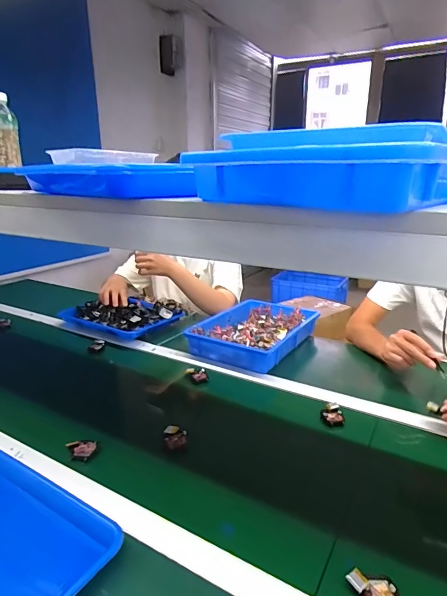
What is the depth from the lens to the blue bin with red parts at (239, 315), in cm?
106.5
